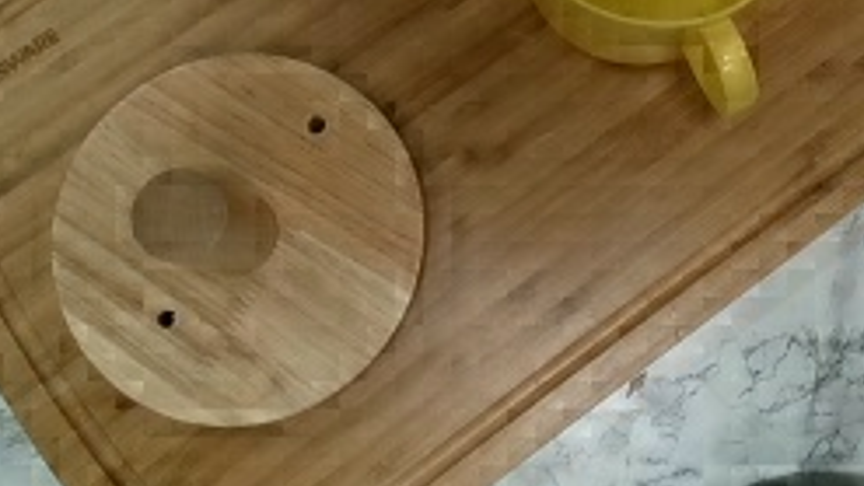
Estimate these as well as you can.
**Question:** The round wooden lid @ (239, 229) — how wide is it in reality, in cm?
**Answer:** 14 cm

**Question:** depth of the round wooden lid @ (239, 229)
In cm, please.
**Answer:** 36 cm

